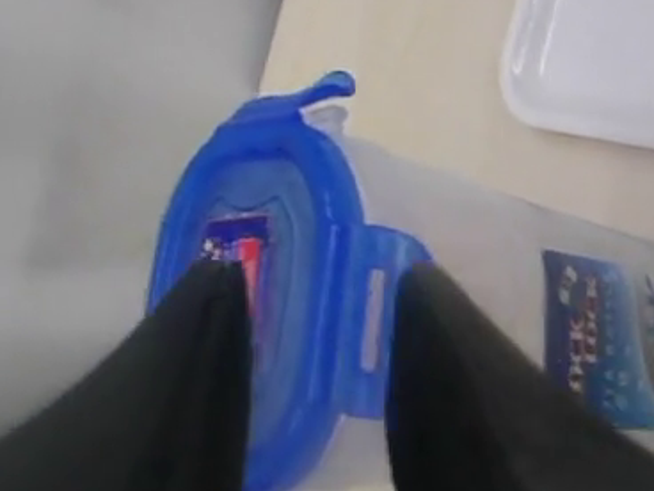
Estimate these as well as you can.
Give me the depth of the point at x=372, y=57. 521 millimeters
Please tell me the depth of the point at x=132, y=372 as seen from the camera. 91 millimeters
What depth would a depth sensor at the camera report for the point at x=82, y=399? 86 millimeters
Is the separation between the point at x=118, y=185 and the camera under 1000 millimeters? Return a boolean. true
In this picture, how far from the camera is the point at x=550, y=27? 381 millimeters
